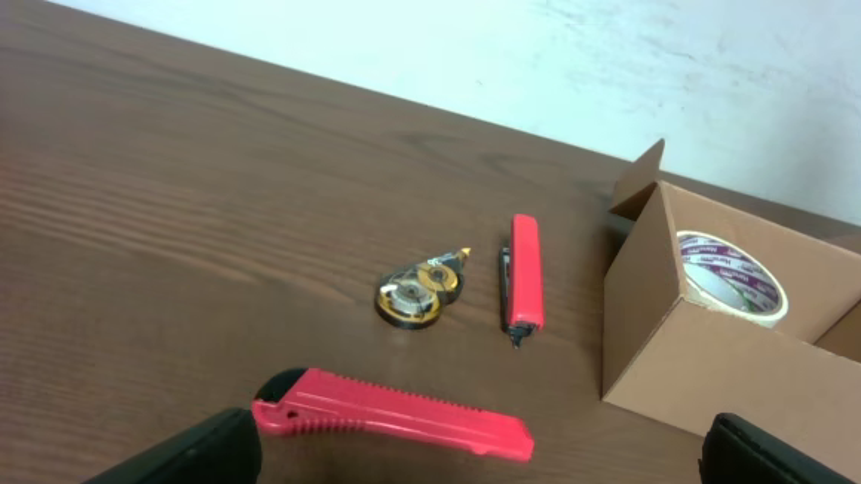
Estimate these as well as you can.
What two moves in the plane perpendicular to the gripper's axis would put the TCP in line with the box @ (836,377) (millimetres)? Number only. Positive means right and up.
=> [185, -87]
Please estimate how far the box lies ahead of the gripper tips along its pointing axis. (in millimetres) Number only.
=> 127
